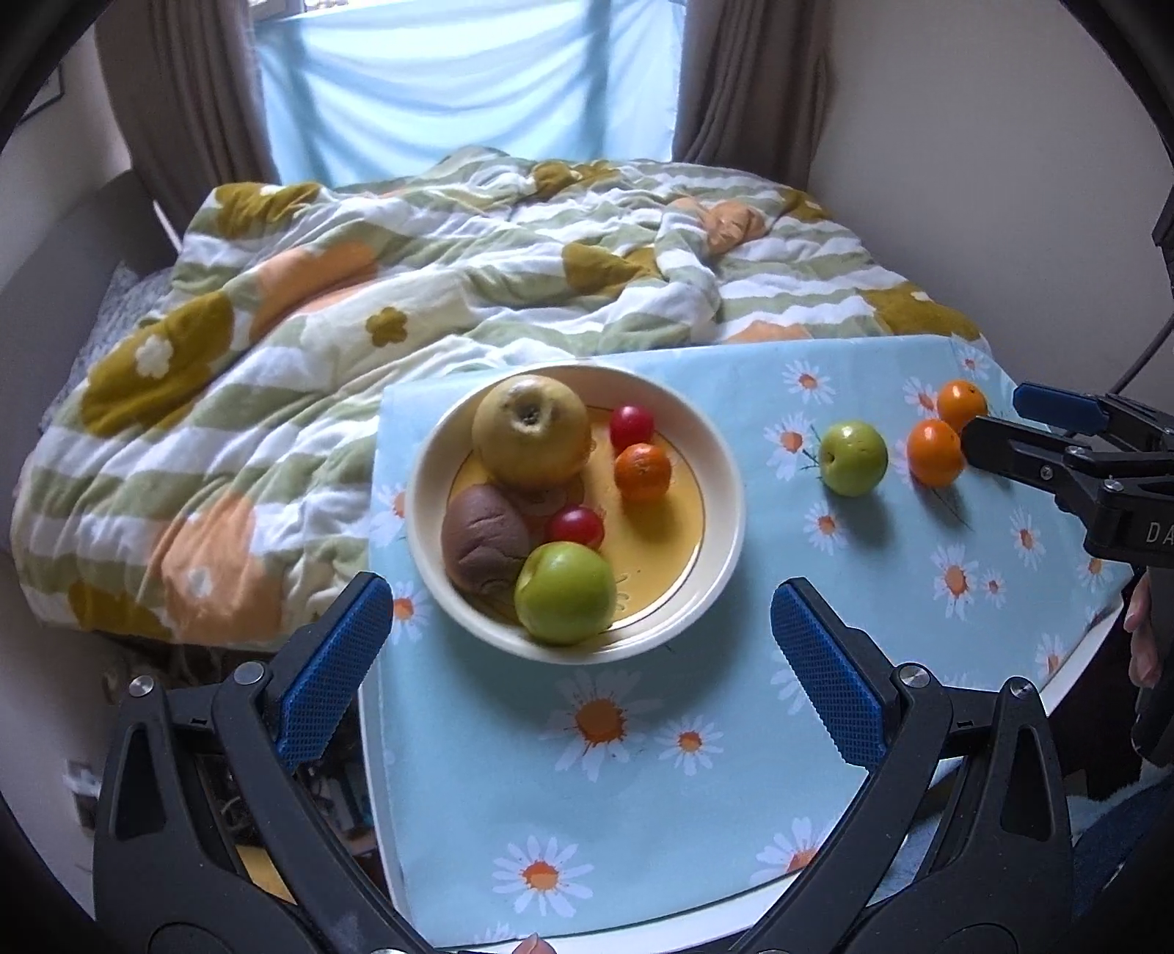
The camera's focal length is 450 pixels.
<question>What gripper opening do I need for the green apple seen at x=564, y=594 (centimeters)? No need to be exact. Write numbers in words.</question>
<answer>five centimetres</answer>
<question>farther from camera: the green apple seen at x=564, y=594 or the flowered quilt seen at x=320, y=316?</question>
<answer>the flowered quilt</answer>
<question>Before I do anything, I need to know how wide the bowl is. Report lengths in centimeters. No need to be exact. Write numbers in words.</question>
<answer>twenty centimetres</answer>
